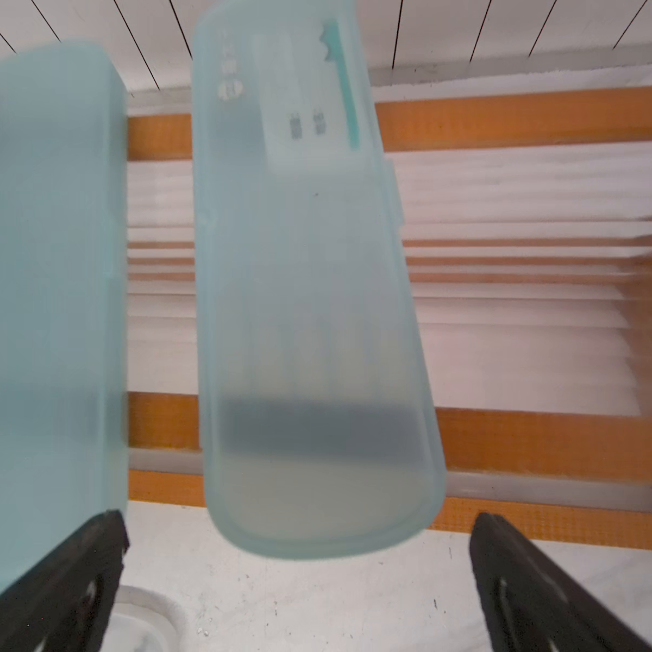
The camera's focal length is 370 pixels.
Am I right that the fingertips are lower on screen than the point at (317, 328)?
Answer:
Yes
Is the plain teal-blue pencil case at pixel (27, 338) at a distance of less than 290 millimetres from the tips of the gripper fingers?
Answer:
Yes
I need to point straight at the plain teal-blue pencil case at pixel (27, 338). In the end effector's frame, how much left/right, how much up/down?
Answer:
100 millimetres to the left, 25 millimetres up
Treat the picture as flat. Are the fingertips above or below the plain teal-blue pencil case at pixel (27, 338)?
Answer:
Below
